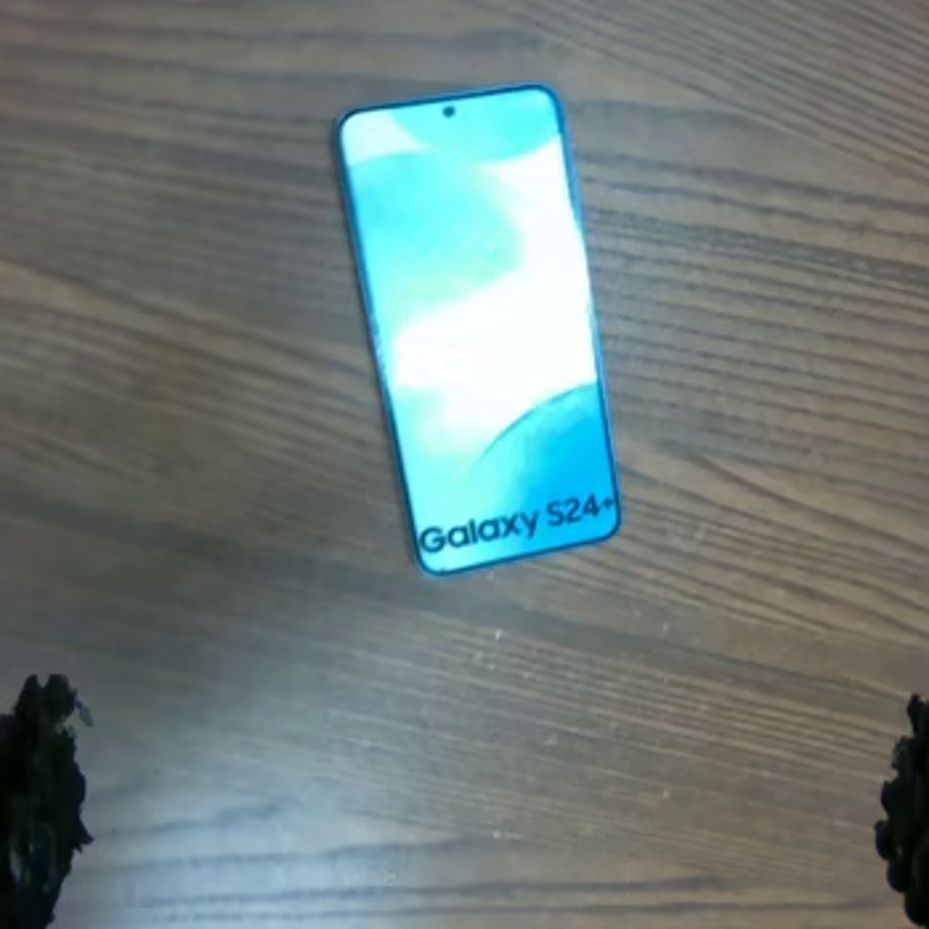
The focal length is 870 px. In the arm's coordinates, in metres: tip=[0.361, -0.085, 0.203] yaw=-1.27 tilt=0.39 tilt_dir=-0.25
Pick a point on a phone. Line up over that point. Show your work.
Phone: pixel (455, 160)
Where the gripper would land: (366, 473)
Error right in the image ≈ 0.029 m
Error up in the image ≈ 0.104 m
Image right, in the arm's axes = (cos(yaw), sin(yaw)) = (cos(-1.27), sin(-1.27)) = (0.296, -0.955)
Image up, in the arm's axes = (-sin(yaw), cos(yaw)) = (0.955, 0.296)
Move = error right · image right + error up · image up = 0.029 · (0.296, -0.955) + 0.104 · (0.955, 0.296) = (0.108, 0.003) m
New position = tip + move = (0.361, -0.085) + (0.108, 0.003) = (0.469, -0.082) m
Length of the move = √(0.108² + 0.003²) = 0.108 m
Lined up to begin with (within 0.02 m)? 0.108 ≥ 0.02, so no
